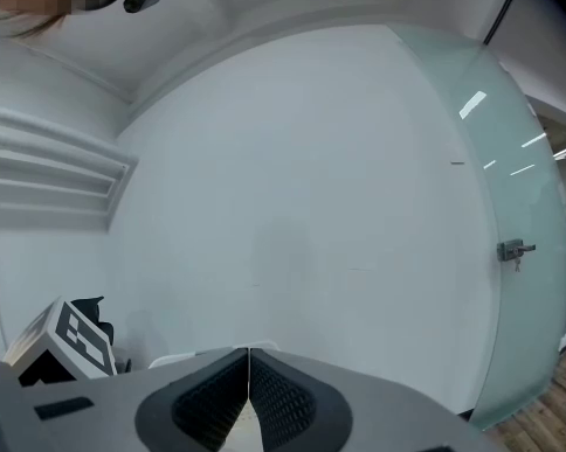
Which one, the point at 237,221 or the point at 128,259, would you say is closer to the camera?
the point at 237,221

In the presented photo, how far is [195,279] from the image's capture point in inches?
32.44

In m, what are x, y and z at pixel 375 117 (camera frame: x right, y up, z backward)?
(0.437, 0.510, -0.757)

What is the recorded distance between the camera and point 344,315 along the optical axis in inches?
26.52

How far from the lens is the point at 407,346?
1.968 feet

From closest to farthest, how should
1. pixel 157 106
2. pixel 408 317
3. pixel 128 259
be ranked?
pixel 408 317, pixel 128 259, pixel 157 106

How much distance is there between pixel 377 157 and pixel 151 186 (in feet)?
4.14

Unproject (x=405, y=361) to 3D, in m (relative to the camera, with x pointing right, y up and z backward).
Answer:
(0.579, -0.567, -0.587)

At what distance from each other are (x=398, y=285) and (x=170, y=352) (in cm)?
131.8

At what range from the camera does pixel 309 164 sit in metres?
0.79

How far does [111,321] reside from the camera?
93.1 cm

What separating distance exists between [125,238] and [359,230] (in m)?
1.45

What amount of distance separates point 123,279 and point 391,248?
1649 millimetres

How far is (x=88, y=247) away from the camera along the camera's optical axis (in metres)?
0.86

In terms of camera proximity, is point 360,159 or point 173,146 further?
point 173,146

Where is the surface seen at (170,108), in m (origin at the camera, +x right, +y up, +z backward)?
(-0.754, 0.885, -1.026)

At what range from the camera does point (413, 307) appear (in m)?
0.63

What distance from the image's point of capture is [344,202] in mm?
740

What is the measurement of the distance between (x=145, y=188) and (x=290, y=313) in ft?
3.88

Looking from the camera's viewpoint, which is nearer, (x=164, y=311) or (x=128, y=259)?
(x=164, y=311)

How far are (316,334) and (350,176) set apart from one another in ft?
2.25

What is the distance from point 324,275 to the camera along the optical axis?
2.345ft

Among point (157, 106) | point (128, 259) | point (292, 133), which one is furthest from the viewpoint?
point (157, 106)
